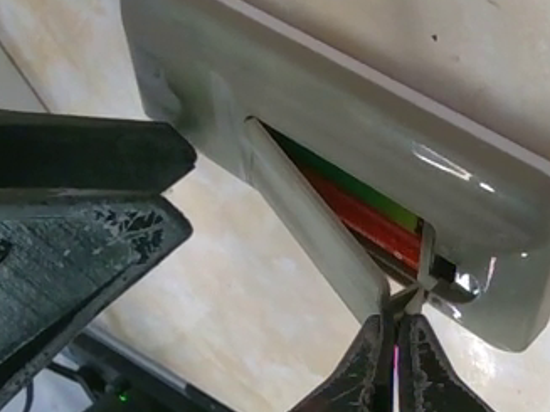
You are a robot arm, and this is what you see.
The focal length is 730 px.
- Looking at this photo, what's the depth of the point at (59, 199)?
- 15.8 centimeters
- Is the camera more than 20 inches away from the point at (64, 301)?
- no
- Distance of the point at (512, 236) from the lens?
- 13.3 centimeters
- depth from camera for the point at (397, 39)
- 15.5 centimeters
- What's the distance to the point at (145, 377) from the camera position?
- 45.9 centimeters
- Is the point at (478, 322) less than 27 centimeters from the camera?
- yes
